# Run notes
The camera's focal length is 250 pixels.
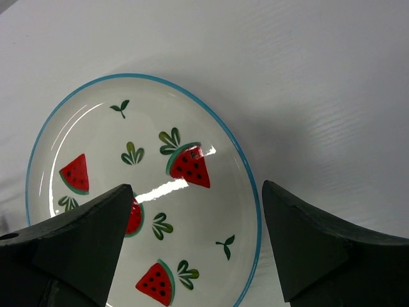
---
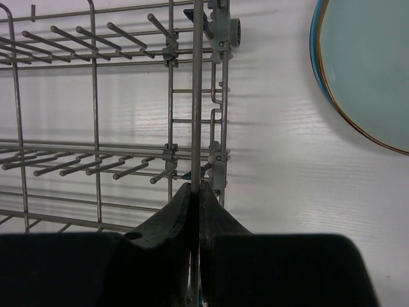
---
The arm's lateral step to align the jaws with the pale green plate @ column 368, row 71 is 15.0 centimetres to the right.
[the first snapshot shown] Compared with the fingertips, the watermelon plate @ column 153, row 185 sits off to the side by 3.4 centimetres to the left.
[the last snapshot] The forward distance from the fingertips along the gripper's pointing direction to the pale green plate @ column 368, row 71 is 11.9 centimetres.
